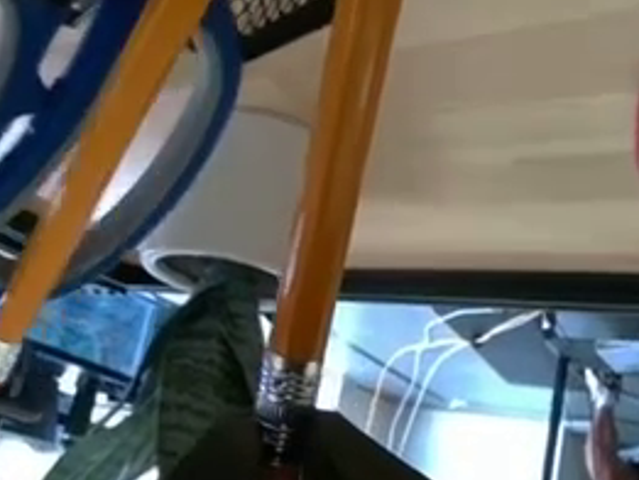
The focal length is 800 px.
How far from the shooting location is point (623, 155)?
373mm

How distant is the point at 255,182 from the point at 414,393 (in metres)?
4.883

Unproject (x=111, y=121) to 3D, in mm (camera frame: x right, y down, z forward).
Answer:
(-32, -18, 121)

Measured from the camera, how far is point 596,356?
3.957 metres

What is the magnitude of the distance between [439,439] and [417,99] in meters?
4.547

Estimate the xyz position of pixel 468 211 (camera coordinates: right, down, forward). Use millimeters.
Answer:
(81, -15, 463)

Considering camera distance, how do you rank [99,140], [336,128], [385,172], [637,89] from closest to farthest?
[336,128] < [99,140] < [637,89] < [385,172]

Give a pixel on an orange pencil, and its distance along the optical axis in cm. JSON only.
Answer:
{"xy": [348, 128], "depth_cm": 10.3}

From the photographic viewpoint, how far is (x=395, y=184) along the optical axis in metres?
0.446

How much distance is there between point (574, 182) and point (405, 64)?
0.388ft

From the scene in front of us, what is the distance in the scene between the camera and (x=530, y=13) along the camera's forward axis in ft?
0.959

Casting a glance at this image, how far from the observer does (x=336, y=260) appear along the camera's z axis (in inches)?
4.15

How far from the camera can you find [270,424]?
3.98 inches

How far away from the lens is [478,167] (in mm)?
408

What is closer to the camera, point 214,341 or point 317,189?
point 317,189

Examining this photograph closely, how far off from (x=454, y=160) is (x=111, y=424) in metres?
0.212

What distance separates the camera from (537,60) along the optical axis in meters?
0.317

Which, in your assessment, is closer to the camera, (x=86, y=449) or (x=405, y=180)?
(x=86, y=449)
